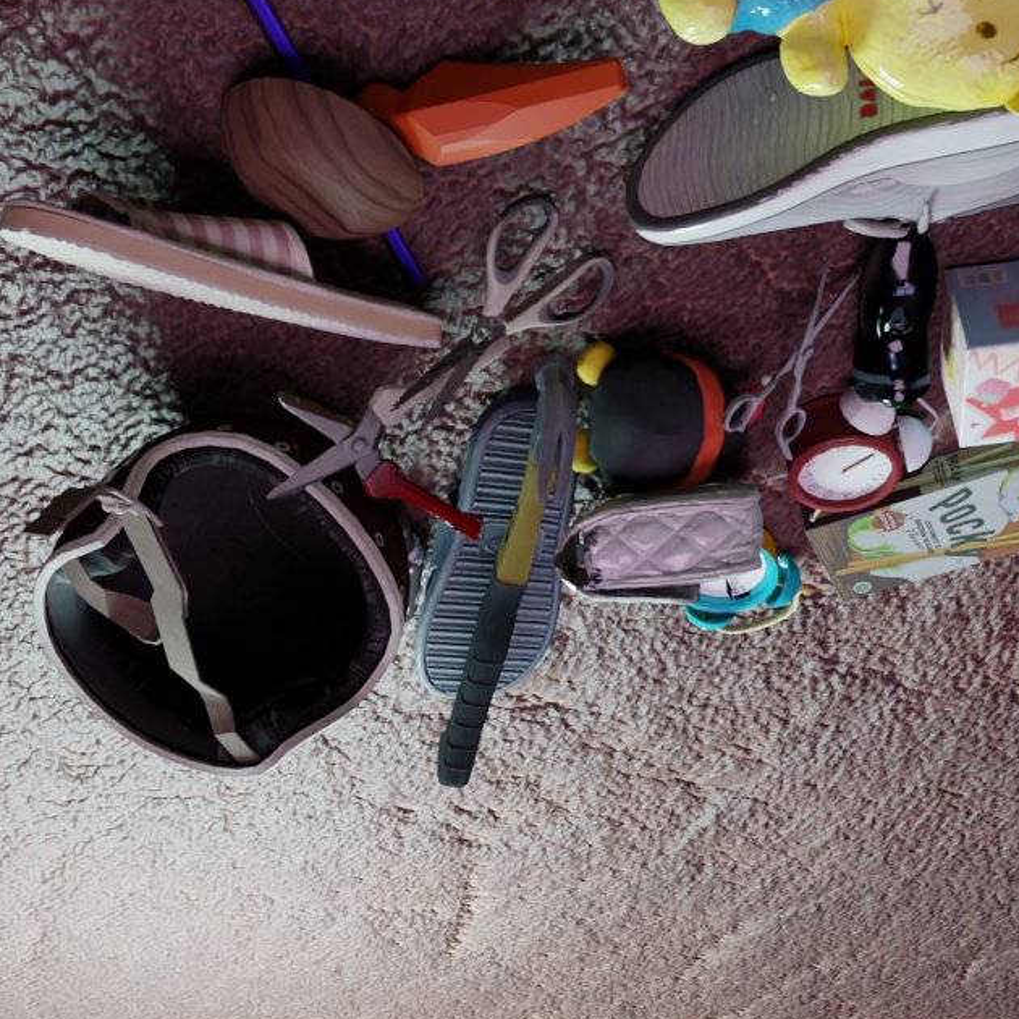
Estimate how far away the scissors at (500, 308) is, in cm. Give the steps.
Edge pixels: (554, 201), (425, 425)
Physical size across the view ≈ 16.0 cm
Size in pixels = sqrt((554 - 425)^2 + (425 - 201)^2) = 258 px
Focal length ≈ 1480 px
Depth = focal length * physical size / size in pixels = 1480 * 16.0 / 258 = 91.8 cm
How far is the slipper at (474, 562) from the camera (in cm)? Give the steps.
Edge pixels: (513, 387), (453, 696)
Physical size across the view ≈ 23.2 cm
Size in pixels = sqrt((513 - 453)^2 + (696 - 387)^2) = 315 px
Depth = focal length * physical size / size in pixels = 1480 * 23.2 / 315 = 109.0 cm
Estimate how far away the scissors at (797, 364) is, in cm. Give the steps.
Edge pixels: (855, 270), (782, 457)
Physical size across the view ≈ 13.2 cm
Size in pixels = sqrt((855 - 782)^2 + (457 - 270)^2) = 201 px
Depth = focal length * physical size / size in pixels = 1480 * 13.2 / 201 = 97.2 cm
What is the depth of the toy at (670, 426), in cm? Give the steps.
Edge pixels: (579, 429), (745, 429)
Physical size across the view ≈ 11.1 cm
Size in pixels = 745 - 579 = 166 px
Depth = focal length * physical size / size in pixels = 1480 * 11.1 / 166 = 99.0 cm
